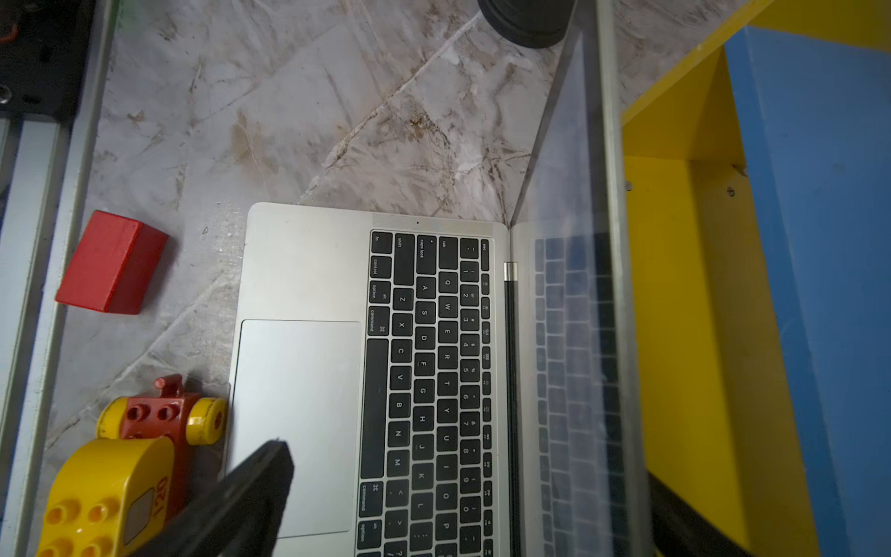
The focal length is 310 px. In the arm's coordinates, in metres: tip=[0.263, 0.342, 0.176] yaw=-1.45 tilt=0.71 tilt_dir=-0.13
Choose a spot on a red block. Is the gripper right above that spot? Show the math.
Red block: pixel (116, 258)
Spot straight below the gripper: (400, 390)
Error right in the picture ≈ -0.188 m
Error up in the picture ≈ 0.081 m
Picture right, in the arm's axes = (cos(yaw), sin(yaw)) = (cos(-1.45), sin(-1.45)) = (0.121, -0.993)
Picture up, in the arm's axes = (-sin(yaw), cos(yaw)) = (0.993, 0.121)
Move = error right · picture right + error up · picture up = -0.188 · (0.121, -0.993) + 0.081 · (0.993, 0.121) = (0.058, 0.196) m
New position = tip + move = (0.263, 0.342) + (0.058, 0.196) = (0.321, 0.538) m
Length of the move = √(0.058² + 0.196²) = 0.204 m
Lined up (within 0.02 m)? 0.204 ≥ 0.02, so no
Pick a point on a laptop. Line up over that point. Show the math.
Laptop: pixel (434, 358)
Spot straight below the gripper: (400, 390)
Error right in the picture ≈ 0.027 m
Error up in the picture ≈ 0.022 m
Picture right, in the arm's axes = (cos(yaw), sin(yaw)) = (cos(-1.45), sin(-1.45)) = (0.121, -0.993)
Picture up, in the arm's axes = (-sin(yaw), cos(yaw)) = (0.993, 0.121)
Move = error right · picture right + error up · picture up = 0.027 · (0.121, -0.993) + 0.022 · (0.993, 0.121) = (0.025, -0.024) m
New position = tip + move = (0.263, 0.342) + (0.025, -0.024) = (0.288, 0.318) m
Length of the move = √(0.025² + (-0.024)²) = 0.035 m
Already lined up (within 0.02 m)? 0.035 ≥ 0.02, so no
